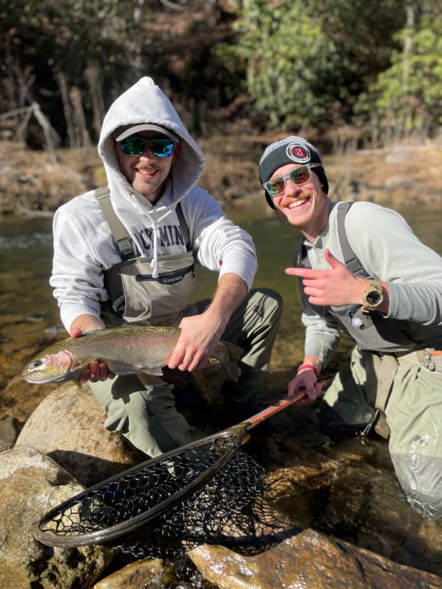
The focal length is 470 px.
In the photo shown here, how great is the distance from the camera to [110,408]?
120 inches

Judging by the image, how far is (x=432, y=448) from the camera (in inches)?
118

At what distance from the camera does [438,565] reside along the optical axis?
2.59 meters

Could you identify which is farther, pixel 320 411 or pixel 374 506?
pixel 320 411

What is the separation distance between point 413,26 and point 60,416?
22.2 meters

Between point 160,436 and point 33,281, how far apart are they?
5.87 meters

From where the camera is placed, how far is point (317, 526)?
9.41 ft

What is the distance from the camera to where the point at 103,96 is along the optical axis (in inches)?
795

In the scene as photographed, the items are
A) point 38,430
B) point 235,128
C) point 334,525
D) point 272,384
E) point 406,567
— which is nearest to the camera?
point 406,567

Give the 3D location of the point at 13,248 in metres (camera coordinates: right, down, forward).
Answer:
(-4.43, -0.98, 10.09)

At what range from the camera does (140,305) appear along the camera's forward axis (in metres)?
3.30

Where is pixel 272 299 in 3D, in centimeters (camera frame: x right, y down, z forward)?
(41, 4, 371)

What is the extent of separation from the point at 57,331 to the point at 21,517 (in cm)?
359

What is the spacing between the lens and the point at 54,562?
2.39 metres

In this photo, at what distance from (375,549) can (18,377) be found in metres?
3.56

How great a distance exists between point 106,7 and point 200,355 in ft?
68.9

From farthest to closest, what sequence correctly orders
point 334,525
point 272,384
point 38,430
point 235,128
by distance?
1. point 235,128
2. point 272,384
3. point 38,430
4. point 334,525

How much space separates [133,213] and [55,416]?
1.61 metres

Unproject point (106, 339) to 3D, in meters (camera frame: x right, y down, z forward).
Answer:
(-0.67, 0.26, 2.76)

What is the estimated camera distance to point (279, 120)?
22.3 meters

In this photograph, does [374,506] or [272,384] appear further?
[272,384]

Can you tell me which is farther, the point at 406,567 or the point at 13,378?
the point at 13,378

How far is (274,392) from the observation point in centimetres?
426
